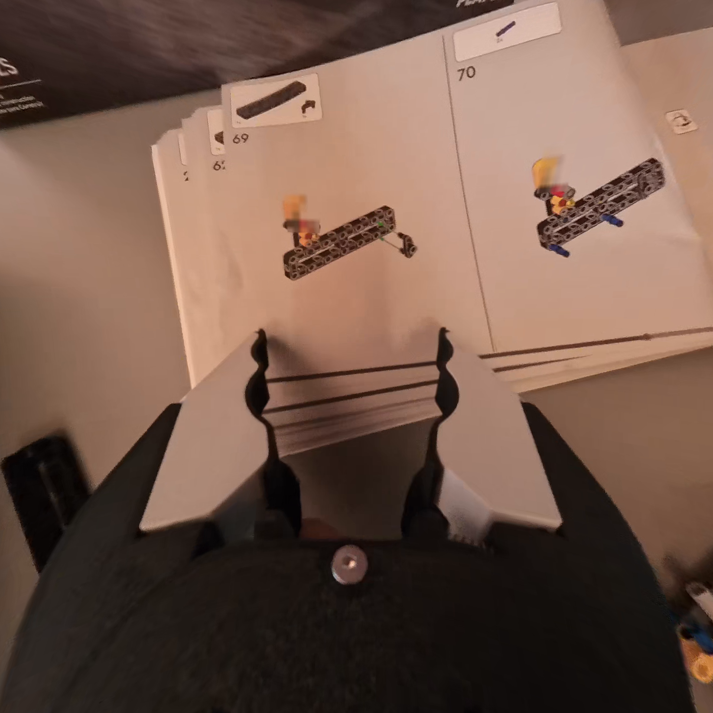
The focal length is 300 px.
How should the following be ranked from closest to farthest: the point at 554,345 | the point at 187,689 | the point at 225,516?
the point at 187,689
the point at 225,516
the point at 554,345

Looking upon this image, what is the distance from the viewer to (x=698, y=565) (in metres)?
0.143

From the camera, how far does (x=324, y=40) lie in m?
0.173

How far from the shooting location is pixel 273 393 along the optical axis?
5.99 inches

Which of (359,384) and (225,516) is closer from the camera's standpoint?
(225,516)

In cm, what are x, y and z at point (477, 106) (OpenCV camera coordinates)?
(6.7, -13.9, 16.6)

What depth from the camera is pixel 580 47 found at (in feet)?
0.522

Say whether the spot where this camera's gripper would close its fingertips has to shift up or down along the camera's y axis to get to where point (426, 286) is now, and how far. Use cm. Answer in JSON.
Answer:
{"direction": "up", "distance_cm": 2.3}

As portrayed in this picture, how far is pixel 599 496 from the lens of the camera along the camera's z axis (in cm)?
6.4

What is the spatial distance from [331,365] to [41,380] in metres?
0.147

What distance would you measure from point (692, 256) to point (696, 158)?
3.11 inches

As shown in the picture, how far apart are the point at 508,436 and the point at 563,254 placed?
0.129 meters

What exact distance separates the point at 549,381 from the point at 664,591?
10.8cm

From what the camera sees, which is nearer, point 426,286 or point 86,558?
point 86,558

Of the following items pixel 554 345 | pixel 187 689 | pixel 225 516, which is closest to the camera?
pixel 187 689

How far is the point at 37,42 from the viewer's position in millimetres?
144

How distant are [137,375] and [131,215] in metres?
0.092

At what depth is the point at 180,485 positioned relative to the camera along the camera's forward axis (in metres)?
0.065

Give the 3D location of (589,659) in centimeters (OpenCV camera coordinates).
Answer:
(3.1, 4.1, 4.0)

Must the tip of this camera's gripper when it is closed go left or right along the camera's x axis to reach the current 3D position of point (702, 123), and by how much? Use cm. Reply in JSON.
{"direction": "right", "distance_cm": 21.1}

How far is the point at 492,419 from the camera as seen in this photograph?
83mm

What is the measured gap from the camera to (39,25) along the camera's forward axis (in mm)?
139

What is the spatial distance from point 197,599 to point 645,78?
1.073 ft

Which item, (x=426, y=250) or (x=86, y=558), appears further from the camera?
(x=426, y=250)

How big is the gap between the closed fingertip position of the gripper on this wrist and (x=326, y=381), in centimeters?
3.1

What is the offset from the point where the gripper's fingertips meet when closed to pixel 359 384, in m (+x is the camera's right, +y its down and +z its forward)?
(0.002, 0.029, 0.001)

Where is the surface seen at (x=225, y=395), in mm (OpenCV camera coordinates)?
(-39, 12, 90)
